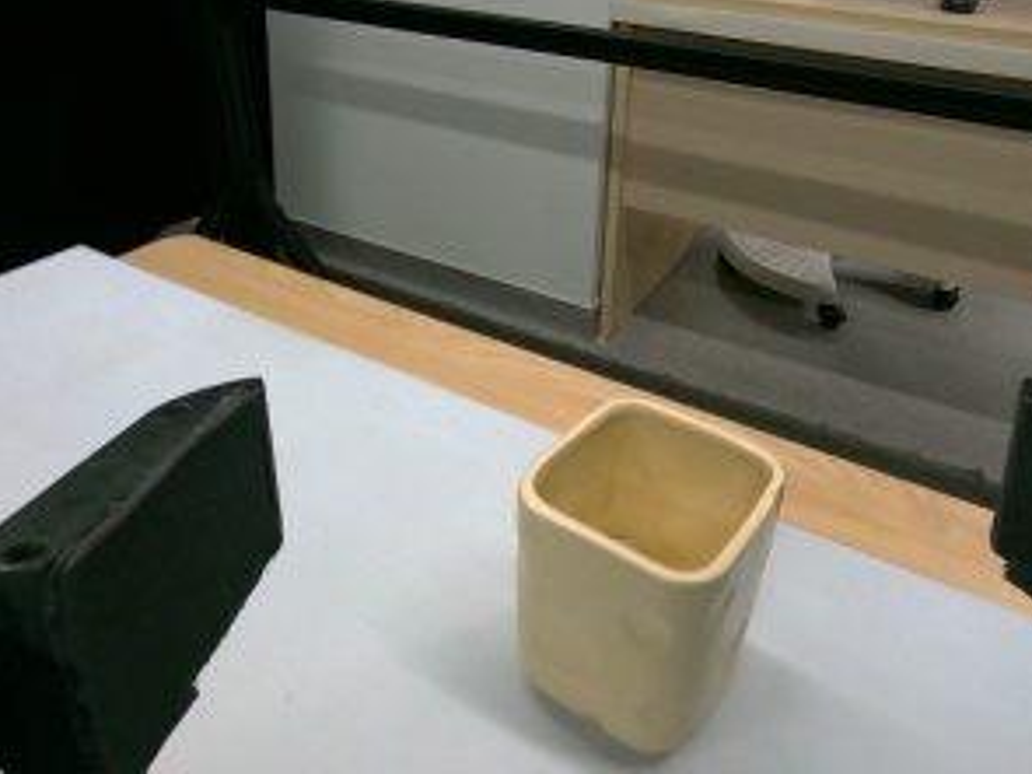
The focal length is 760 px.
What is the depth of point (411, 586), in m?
0.369
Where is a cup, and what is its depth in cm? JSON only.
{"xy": [648, 590], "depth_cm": 24.7}
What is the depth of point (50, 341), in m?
0.539
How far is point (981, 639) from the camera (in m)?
0.354
